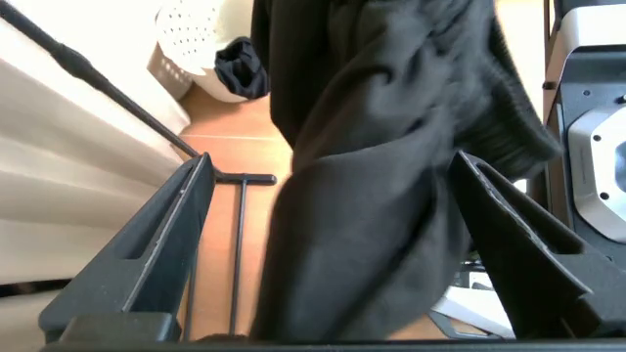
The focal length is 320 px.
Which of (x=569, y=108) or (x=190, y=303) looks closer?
(x=569, y=108)

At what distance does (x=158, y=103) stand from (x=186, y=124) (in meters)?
0.215

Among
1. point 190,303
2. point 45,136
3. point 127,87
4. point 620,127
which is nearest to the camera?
point 620,127

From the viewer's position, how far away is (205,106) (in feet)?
4.464

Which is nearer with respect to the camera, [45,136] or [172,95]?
[45,136]

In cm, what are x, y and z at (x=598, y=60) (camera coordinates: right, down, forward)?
(31.5, -12.7, 34.4)

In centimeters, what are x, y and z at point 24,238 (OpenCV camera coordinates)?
(-57.1, 12.4, 63.2)

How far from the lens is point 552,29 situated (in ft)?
1.240

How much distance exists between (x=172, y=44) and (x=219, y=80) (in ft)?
0.980

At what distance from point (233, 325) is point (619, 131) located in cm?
115.4

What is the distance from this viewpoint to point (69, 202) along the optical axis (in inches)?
28.43

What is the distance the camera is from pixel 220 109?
135.1cm

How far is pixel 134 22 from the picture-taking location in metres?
0.946

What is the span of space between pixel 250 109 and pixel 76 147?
688mm

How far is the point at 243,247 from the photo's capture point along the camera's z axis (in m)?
1.197

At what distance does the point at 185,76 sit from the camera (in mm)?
1318

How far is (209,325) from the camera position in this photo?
1.136m

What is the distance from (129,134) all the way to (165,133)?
8.27 inches

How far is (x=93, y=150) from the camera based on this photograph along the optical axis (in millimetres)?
820

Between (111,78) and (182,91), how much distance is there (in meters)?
0.446

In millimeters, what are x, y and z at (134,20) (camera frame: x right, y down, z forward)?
(-524, -468, 944)

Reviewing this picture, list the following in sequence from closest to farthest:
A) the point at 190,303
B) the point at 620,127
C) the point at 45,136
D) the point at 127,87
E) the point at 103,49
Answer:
the point at 620,127 → the point at 45,136 → the point at 103,49 → the point at 127,87 → the point at 190,303

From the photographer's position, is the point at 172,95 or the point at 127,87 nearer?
the point at 127,87
